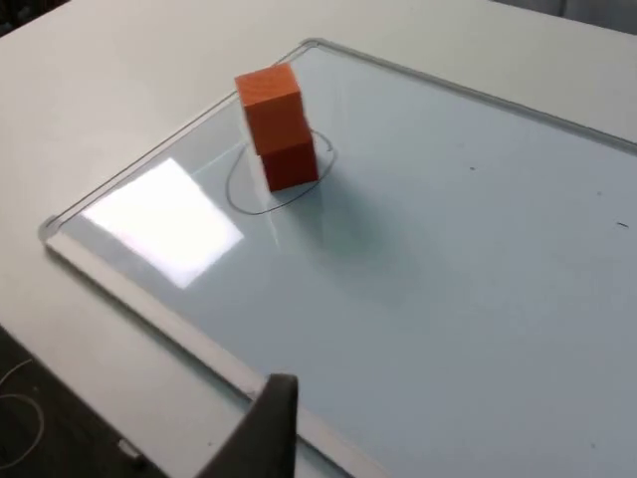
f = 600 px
Looking at the surface at (325,86) and the orange cube near (270,100), what sits nearer the lens is the orange cube near (270,100).
Measured in 3D, the distance from the orange cube near (270,100) to the surface at (403,250) is 16.5 cm.
Of the surface at (273,389) and the surface at (619,355), the one nearer the lens is the surface at (273,389).
